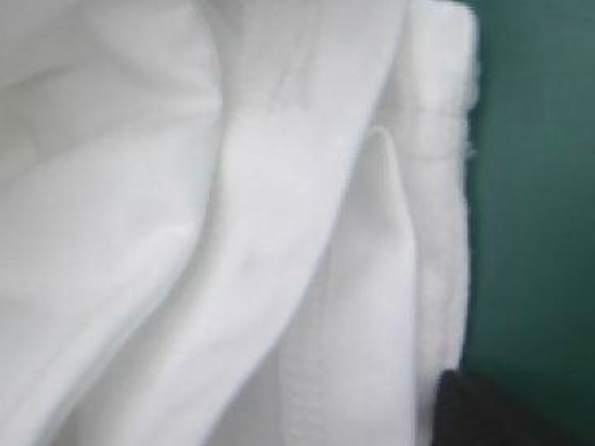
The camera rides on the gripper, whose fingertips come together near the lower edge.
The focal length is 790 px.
how far from the cover near (587, 113) are the gripper tips right now
0.074 meters

